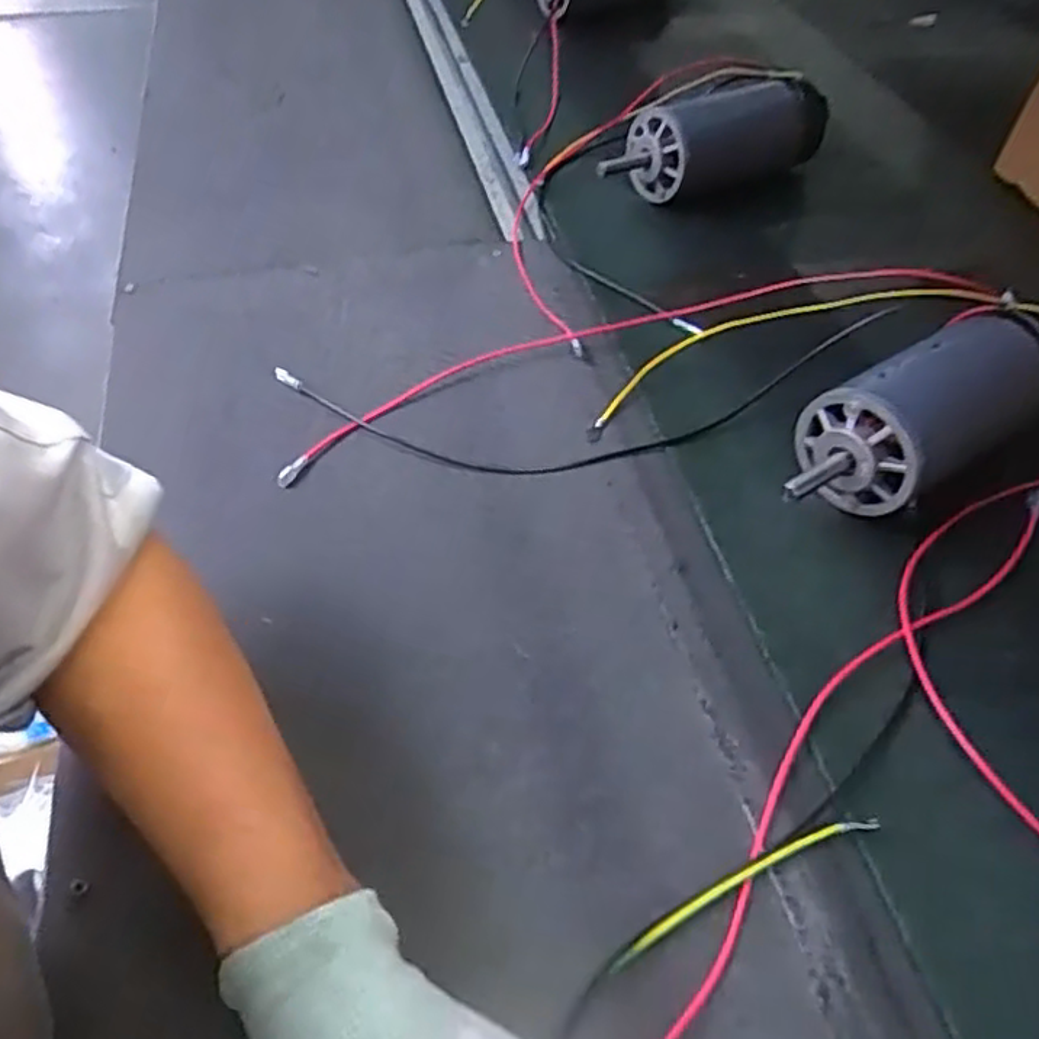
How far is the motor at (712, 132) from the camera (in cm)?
76.6
